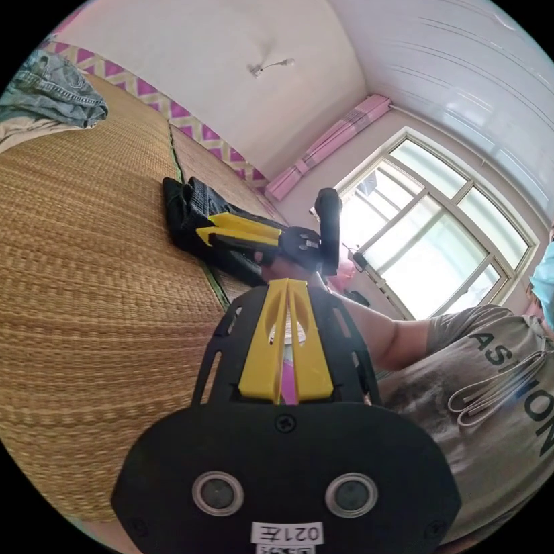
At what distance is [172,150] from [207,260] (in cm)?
105.4

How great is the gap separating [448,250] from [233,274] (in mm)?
3171

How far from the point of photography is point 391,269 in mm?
2606

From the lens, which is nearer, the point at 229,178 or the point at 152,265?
the point at 152,265

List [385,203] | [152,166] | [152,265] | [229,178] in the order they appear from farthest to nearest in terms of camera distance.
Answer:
[385,203] > [229,178] > [152,166] > [152,265]

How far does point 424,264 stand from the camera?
2.335m

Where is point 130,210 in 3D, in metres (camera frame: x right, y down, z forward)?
(-0.356, -0.159, 0.365)

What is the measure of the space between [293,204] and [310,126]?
1.612 m

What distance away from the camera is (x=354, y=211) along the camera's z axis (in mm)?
3040

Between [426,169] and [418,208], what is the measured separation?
2.868 ft

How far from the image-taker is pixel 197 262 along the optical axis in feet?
1.515

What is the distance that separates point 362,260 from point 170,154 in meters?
2.731

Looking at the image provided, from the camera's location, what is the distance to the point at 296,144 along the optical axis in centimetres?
312.1

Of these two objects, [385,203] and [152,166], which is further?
[385,203]

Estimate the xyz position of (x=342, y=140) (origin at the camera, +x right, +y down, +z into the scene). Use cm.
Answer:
(119.5, -257.4, 288.5)

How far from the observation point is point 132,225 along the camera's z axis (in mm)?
346

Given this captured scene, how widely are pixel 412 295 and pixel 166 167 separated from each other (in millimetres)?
3136

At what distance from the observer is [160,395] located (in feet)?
0.620

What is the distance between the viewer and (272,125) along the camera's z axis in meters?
2.639

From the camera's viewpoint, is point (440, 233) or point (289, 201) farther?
point (289, 201)

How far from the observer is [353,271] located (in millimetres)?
2360

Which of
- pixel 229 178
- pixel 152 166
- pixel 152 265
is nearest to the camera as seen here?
pixel 152 265

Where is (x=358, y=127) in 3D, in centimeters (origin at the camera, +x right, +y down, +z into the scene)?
(149.4, -286.9, 272.6)
